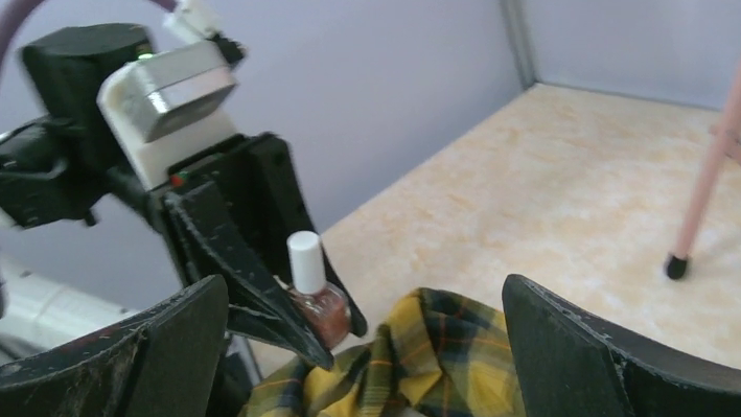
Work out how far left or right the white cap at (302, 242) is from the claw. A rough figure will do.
Probably 3 cm left.

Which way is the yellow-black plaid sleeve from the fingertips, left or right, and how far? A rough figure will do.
I'd say 6 cm right.

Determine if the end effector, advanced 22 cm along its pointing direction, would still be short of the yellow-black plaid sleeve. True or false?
False.

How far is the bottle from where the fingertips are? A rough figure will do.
10 cm in a straight line.

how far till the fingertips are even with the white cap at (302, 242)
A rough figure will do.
Around 6 cm forward.

